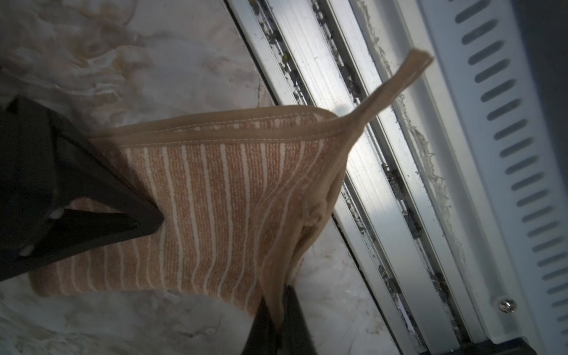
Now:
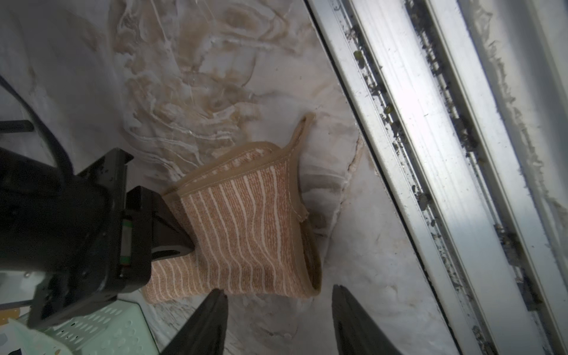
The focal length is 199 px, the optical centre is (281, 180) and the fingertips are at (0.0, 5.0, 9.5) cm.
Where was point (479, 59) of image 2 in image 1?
[351, 5]
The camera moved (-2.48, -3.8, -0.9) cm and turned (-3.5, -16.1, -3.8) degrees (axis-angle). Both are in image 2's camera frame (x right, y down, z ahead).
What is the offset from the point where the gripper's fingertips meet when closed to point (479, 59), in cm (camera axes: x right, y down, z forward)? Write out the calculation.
Same point in image 1: (351, 5)
Lens distortion: small
Without the rotation = (351, 5) rotated by (3.5, 16.1, 3.8) degrees = (446, -44)
Shift in y = -44 − 59 = -103 px
Pixels from centre = -44 − 180 = -224 px
Depth = (focal length × move down − pixels from centre × move ahead) / shift = (199 × (-3.8) − (-224) × (-0.9)) / (-103) = (-756.2 − 201.6) / (-103) = -957.8 / (-103) = 9.3 cm
Right of the camera ≈ 9.3 cm
Down from the camera ≈ -5.3 cm
From the fingertips = (right, down, depth) − fingertips = (9.3, -5.3, 9.3) − (0.0, 5.0, 9.5) = (9.3, -10.3, -0.2) cm
Between the fingers? no
